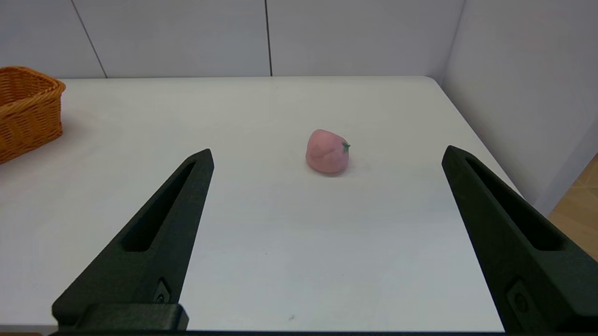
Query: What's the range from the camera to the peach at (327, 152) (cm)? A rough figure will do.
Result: The depth is 37 cm.
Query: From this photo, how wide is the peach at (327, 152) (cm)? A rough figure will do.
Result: Maybe 5 cm.
